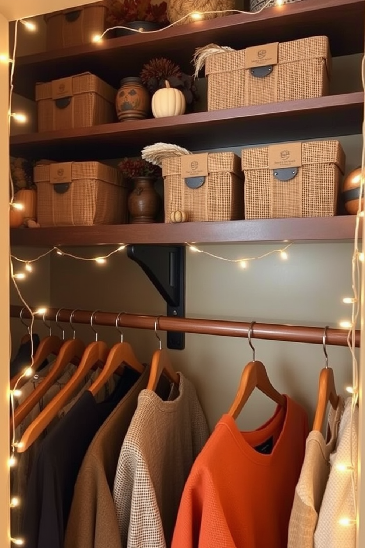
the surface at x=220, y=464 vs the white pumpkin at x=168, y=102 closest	the surface at x=220, y=464
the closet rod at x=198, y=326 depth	2.19 meters
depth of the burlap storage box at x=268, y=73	2.05 meters
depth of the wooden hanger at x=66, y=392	2.11 meters
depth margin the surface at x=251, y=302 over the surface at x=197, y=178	0.35 meters
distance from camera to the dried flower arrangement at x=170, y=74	2.29 meters
